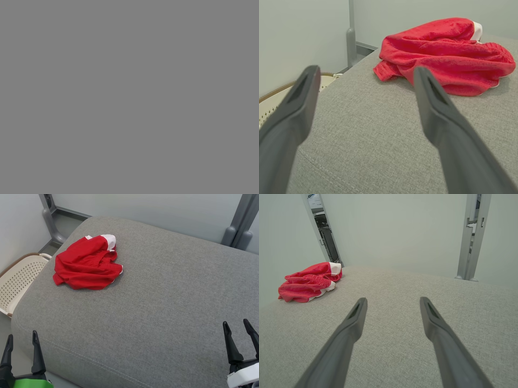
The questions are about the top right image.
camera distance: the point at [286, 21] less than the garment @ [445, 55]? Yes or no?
No
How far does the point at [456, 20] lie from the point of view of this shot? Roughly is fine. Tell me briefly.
The point at [456, 20] sits about 424 millimetres away.
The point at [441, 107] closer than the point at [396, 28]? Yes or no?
Yes
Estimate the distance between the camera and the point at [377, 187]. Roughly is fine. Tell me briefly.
Close to 264 millimetres.
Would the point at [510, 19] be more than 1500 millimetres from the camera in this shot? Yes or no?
No
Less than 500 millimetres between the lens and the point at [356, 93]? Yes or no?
Yes
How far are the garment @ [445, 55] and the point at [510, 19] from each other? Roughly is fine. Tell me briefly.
Looks like 580 millimetres.
